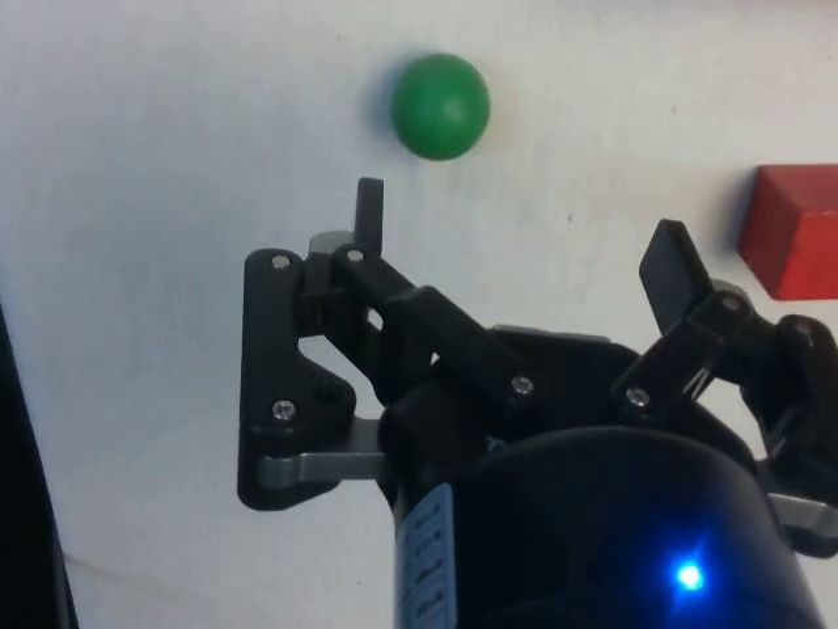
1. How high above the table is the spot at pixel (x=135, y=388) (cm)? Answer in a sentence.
Its height is 0.0 cm.
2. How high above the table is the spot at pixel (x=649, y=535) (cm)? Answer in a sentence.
It's 29.1 cm up.
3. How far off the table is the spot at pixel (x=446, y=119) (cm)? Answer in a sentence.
It's 4.1 cm up.
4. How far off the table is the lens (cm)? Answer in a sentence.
The camera is at 36.0 cm.
